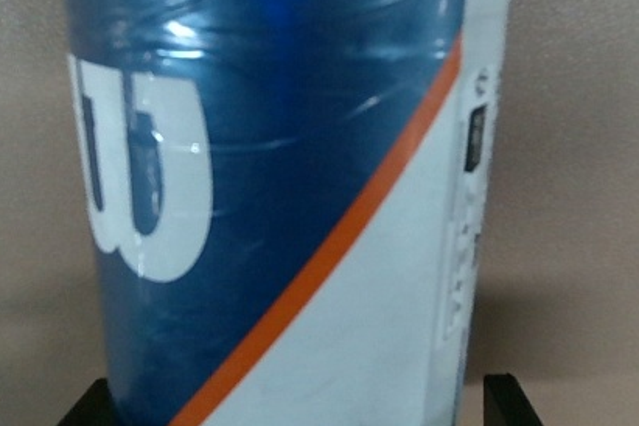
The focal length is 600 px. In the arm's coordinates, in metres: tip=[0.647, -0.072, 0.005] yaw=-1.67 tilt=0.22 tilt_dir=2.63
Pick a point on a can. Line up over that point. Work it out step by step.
Can: at (286, 67)
Going straight down, the gripper lands at: (309, 379)
Gap right in the picture ~ 0.007 m (measured in the arm's xy plane; from this camera angle, the point appears left of the landing spot)
Gap up in the picture ~ 0.094 m
Picture right, in the arm's axes = (cos(yaw), sin(yaw)) = (cos(-1.67), sin(-1.67)) = (-0.099, -0.995)
Picture up, in the arm's axes = (-sin(yaw), cos(yaw)) = (0.995, -0.099)
Move = gap right * picture right + gap up * picture up = 0.007 * (-0.099, -0.995) + 0.094 * (0.995, -0.099) = (0.093, -0.016) m
Target = tip + move = (0.647, -0.072) + (0.093, -0.016) = (0.740, -0.088) m
Length of the move = sqrt(0.093**2 + (-0.016)**2) = 0.094 m
Already lined up (within 0.02 m)? 0.094 >= 0.02, so no
